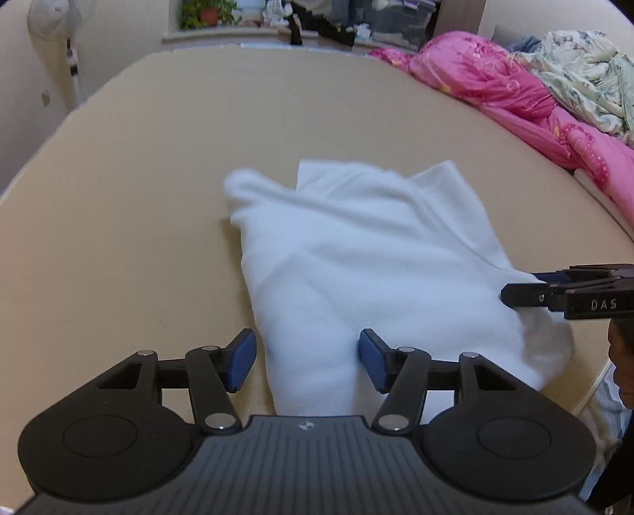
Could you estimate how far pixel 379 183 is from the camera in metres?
0.234

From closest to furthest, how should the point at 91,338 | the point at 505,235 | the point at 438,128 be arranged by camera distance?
the point at 91,338, the point at 505,235, the point at 438,128

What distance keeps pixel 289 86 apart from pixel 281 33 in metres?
1.390

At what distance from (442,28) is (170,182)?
2356 mm

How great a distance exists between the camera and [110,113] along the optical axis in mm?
452

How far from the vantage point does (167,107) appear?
0.468 metres

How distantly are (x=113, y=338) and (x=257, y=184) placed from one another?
0.160 m

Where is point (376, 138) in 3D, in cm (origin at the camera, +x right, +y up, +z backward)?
(12.3, 20.8, -45.4)

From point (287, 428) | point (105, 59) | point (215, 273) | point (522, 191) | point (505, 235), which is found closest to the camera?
point (287, 428)

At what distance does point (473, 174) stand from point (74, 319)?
56.9cm

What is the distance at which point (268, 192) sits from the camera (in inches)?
8.86

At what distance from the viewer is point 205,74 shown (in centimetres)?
65.0

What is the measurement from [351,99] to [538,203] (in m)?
0.461

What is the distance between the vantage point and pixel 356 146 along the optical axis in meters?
0.418

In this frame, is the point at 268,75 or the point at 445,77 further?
the point at 445,77

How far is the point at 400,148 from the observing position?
0.442m

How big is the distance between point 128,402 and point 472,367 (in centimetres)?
10.3

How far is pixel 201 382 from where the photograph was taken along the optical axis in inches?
3.13

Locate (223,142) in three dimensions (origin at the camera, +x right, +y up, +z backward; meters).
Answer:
(-0.109, 0.167, -0.379)

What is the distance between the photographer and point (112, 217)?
256mm

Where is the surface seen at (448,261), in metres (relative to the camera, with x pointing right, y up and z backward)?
(0.111, 0.001, -0.208)

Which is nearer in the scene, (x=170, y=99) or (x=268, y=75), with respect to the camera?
(x=170, y=99)

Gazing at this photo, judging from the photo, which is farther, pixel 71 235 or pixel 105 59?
pixel 105 59
